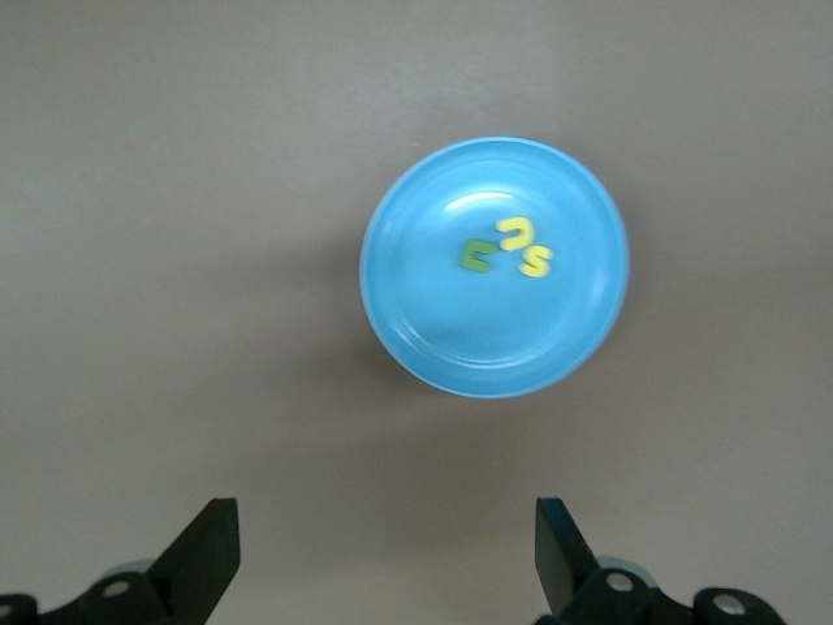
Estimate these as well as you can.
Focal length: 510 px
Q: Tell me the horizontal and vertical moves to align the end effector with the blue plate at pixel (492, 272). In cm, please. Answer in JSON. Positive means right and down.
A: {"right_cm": 6.6, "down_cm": -7.7}
